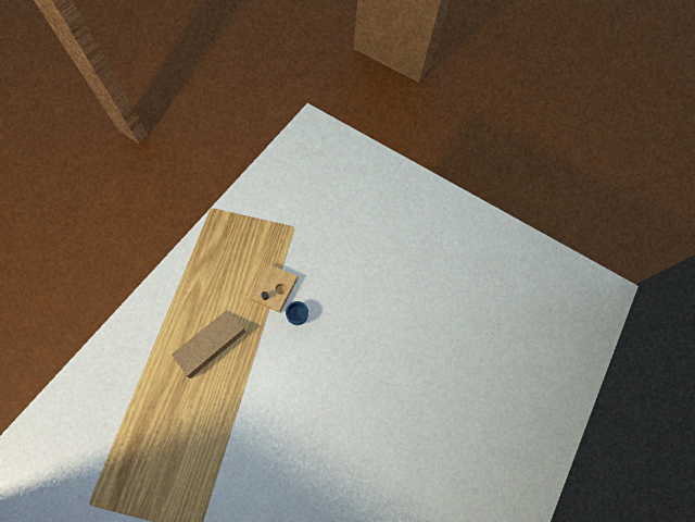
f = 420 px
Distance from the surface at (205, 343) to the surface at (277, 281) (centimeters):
18.8 cm
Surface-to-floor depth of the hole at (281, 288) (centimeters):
1.3 cm
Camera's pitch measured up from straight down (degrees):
24°
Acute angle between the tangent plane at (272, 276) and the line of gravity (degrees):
90°
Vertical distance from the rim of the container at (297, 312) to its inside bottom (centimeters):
1.9 cm
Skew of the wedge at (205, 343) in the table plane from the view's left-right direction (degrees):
44°
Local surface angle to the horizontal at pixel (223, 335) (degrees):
24°
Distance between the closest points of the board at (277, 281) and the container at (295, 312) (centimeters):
1.2 cm
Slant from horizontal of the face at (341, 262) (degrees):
0°
